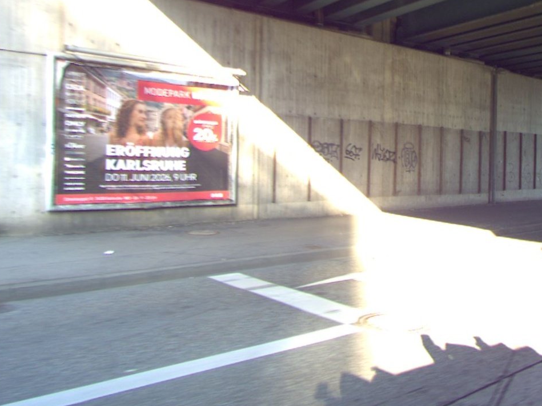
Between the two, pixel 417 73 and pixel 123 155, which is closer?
pixel 123 155

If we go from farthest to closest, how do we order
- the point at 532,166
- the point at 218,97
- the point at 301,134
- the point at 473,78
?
the point at 532,166, the point at 473,78, the point at 301,134, the point at 218,97

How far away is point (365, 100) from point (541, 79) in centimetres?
943

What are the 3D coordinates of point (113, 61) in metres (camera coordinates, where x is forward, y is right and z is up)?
(10.81, -2.93, 2.57)

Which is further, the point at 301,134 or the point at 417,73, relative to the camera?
the point at 417,73

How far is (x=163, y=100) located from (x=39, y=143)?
2419mm

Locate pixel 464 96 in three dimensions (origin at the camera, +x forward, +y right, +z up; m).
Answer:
(17.45, 6.15, 3.26)

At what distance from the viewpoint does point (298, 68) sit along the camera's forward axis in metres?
13.5

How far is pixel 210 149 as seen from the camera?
12.2 meters

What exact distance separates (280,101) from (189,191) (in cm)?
310

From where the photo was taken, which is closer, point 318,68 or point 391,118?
point 318,68

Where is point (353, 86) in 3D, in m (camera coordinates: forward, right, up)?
(14.63, 2.17, 2.95)

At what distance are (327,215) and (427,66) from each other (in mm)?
5852

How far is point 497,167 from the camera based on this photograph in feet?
61.2

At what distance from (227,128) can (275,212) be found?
7.59 feet

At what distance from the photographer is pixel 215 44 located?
12.2 metres

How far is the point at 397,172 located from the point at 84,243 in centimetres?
921

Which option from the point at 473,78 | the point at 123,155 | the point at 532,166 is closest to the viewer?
the point at 123,155

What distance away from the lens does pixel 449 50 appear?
17583 mm

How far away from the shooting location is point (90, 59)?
34.7 feet

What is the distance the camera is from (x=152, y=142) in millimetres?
11393

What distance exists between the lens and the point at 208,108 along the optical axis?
12059mm

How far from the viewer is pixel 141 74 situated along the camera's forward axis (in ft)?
36.8
